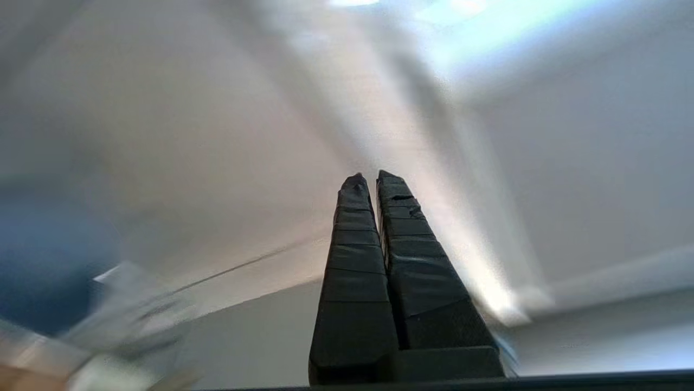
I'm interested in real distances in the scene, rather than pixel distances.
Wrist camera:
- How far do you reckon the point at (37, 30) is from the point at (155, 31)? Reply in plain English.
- Approximately 9cm.
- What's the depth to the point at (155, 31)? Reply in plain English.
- That's 27cm.
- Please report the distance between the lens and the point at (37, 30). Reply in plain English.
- It's 26cm away.
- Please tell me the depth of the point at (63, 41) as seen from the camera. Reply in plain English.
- I'd estimate 27cm.
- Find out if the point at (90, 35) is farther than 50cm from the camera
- Nope
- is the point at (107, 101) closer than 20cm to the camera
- Nope
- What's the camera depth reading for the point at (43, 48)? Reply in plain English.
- It's 27cm away.
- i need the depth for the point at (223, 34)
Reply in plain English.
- The depth is 27cm.
